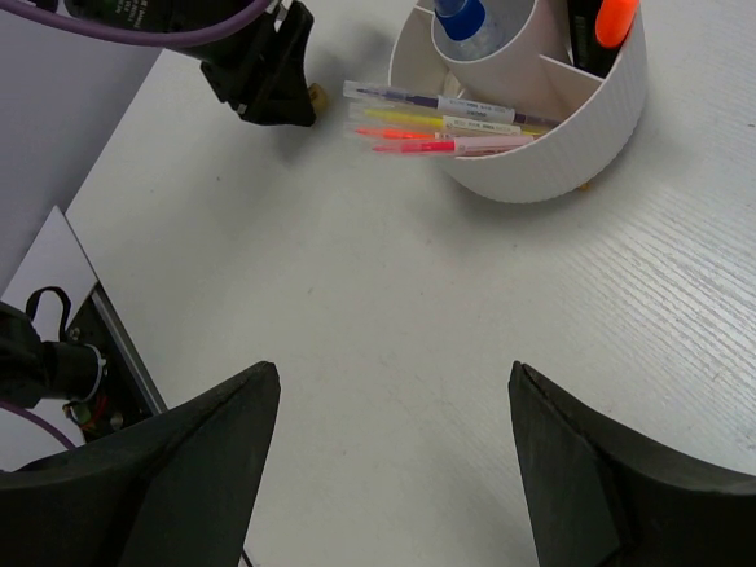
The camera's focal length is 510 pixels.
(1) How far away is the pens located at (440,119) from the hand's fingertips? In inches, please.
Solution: The pens located at (440,119) is 7.5 inches away.
